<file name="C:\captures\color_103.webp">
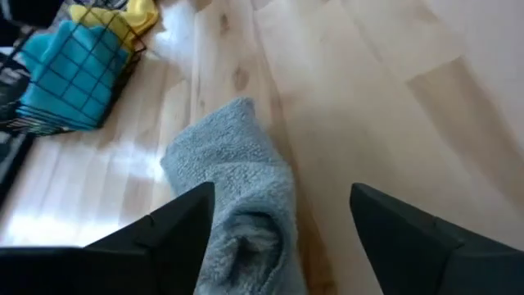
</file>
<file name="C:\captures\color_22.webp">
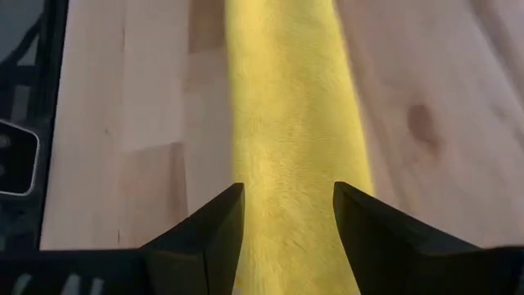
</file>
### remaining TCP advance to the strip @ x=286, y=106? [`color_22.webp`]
Something like 3.1 in.

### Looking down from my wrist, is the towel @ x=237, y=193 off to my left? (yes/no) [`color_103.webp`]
yes

